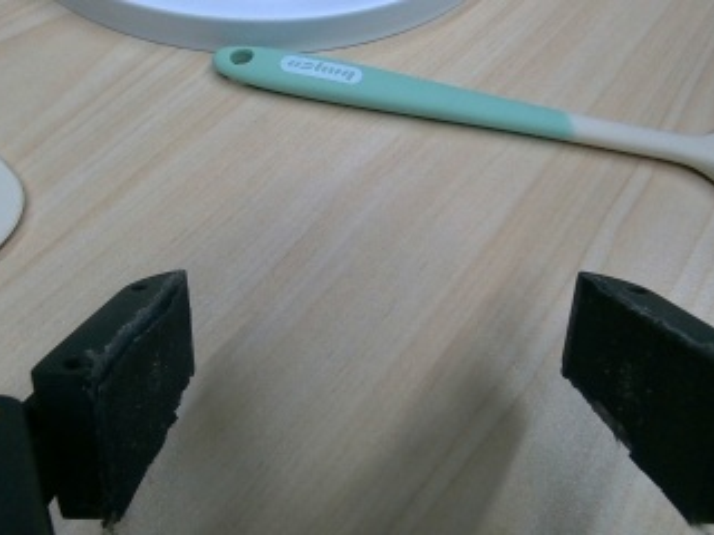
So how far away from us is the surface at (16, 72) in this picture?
approx. 14.2cm

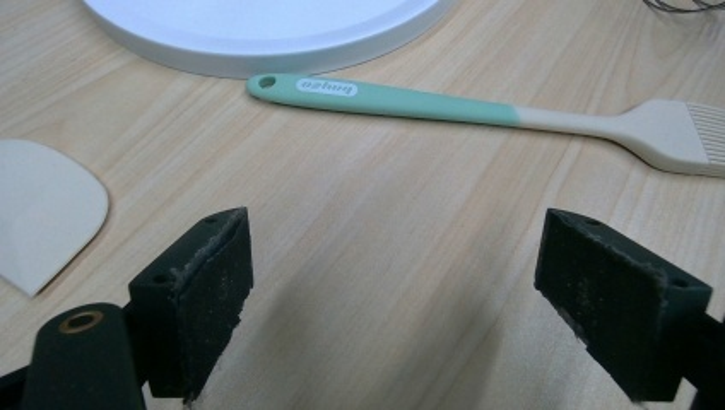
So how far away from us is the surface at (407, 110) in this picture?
approx. 14.6cm

